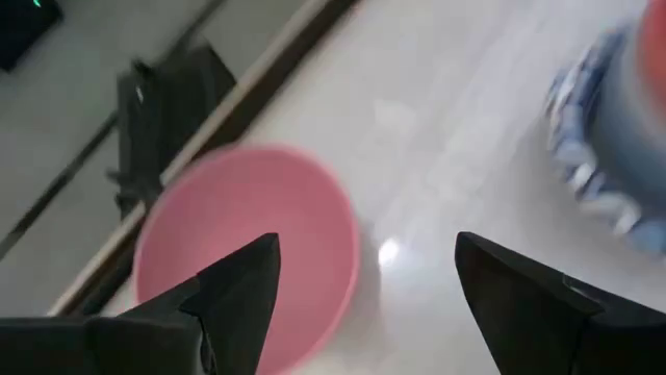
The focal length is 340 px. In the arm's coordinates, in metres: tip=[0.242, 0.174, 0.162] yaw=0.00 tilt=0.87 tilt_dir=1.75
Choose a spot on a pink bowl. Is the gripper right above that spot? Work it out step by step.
Pink bowl: pixel (251, 192)
Going straight down, the gripper lands at: (395, 313)
Error right in the picture ≈ -0.108 m
Error up in the picture ≈ 0.096 m
Picture right, in the arm's axes = (cos(yaw), sin(yaw)) = (cos(0.00), sin(0.00)) = (1.000, 0.000)
Picture up, in the arm's axes = (-sin(yaw), cos(yaw)) = (0.000, 1.000)
Move = error right * picture right + error up * picture up = -0.108 * (1.000, 0.000) + 0.096 * (0.000, 1.000) = (-0.108, 0.096) m
Goal = tip + move = (0.242, 0.174) + (-0.108, 0.096) = (0.134, 0.270) m
Length of the move = sqrt((-0.108)^2 + 0.096^2) = 0.144 m
Lined up (within 0.02 m)? 0.144 >= 0.02, so no
